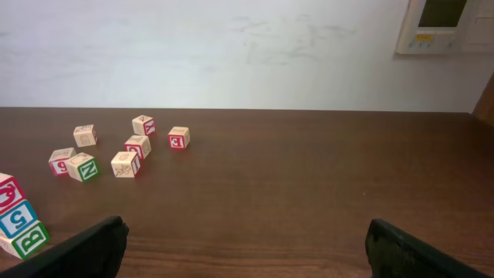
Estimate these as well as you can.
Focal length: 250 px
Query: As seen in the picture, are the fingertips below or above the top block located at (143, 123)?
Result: below
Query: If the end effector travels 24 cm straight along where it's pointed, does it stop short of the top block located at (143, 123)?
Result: yes
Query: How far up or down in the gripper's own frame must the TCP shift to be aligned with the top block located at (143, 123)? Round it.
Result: down by 10 cm
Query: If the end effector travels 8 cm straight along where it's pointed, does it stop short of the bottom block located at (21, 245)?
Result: yes
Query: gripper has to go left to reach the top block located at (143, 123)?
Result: yes
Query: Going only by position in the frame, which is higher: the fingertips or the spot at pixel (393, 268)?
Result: the fingertips
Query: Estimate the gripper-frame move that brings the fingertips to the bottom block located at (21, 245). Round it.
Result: left by 24 cm, then down by 14 cm, then forward by 12 cm
